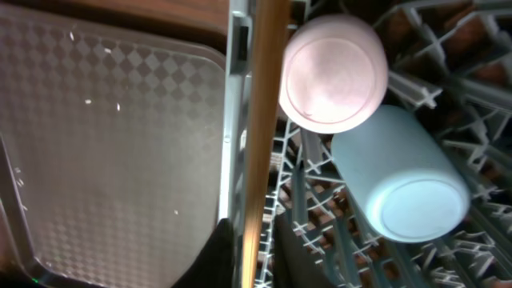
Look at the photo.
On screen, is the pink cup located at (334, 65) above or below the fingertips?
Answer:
above
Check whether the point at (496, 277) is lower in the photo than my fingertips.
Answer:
yes
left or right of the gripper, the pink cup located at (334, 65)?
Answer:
right
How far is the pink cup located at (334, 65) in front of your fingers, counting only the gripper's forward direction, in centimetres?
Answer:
6.2
